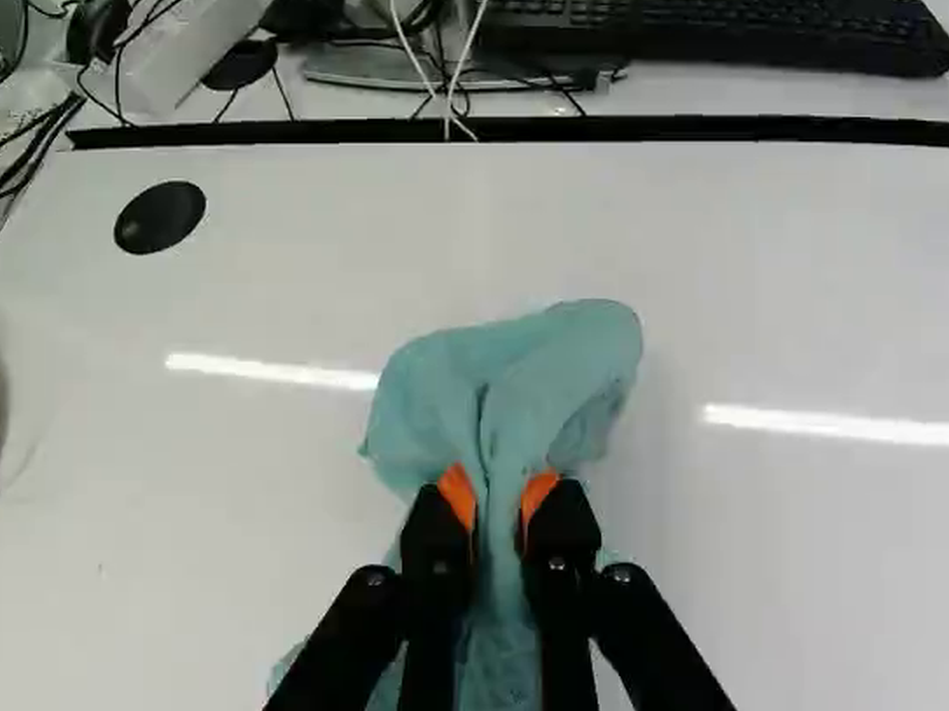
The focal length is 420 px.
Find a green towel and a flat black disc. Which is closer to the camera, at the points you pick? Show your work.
Green towel: pixel (423, 407), depth ~ 15.5 cm
Flat black disc: pixel (161, 215), depth ~ 38.9 cm
Compare the depths: 15.5 < 38.9
Closer to the camera: green towel
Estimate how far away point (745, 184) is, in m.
0.347
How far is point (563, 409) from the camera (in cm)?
14.9
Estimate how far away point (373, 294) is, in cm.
33.5
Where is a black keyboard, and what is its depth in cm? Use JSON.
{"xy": [726, 28], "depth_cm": 37.2}
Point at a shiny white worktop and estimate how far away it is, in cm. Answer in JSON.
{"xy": [829, 645], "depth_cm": 22.1}
